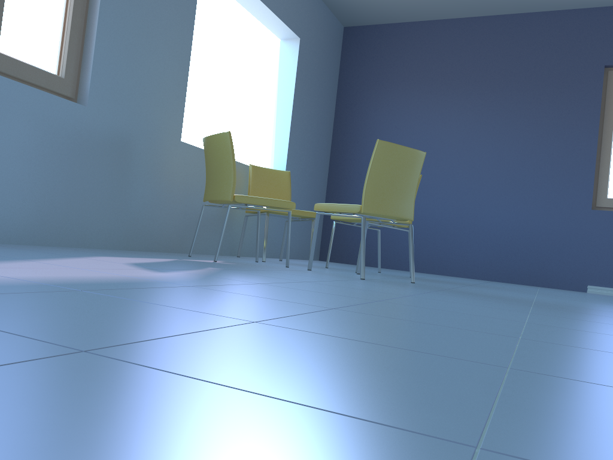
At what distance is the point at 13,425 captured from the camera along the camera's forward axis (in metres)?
0.33

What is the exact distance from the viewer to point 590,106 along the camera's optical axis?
4633mm

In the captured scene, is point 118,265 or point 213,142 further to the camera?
point 213,142

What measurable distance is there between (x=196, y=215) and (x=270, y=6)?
1.87 meters

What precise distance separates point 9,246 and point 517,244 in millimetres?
4067

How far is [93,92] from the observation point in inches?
106

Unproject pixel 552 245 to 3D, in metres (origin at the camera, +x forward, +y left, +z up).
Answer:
(4.68, -2.17, -0.13)

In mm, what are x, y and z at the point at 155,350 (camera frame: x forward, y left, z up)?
(585, 166, -132)

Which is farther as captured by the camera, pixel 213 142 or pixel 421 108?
pixel 421 108

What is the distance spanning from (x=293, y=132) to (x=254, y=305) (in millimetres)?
3838

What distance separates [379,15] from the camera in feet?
17.4

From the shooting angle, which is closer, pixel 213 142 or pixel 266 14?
pixel 213 142

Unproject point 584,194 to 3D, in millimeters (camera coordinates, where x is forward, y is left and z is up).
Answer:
(4601, -2410, 309)

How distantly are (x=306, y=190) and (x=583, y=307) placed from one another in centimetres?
318

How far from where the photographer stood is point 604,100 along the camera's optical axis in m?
4.65

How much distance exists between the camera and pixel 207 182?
3089mm

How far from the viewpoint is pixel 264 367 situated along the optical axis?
559 millimetres

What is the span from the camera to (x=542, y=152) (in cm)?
477

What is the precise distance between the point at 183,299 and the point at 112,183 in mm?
2028

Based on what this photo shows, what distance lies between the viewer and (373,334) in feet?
2.85

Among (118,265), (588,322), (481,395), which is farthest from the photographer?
(118,265)

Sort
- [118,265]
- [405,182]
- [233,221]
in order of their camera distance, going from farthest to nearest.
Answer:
[233,221] > [405,182] > [118,265]

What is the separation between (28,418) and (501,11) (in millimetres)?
5452
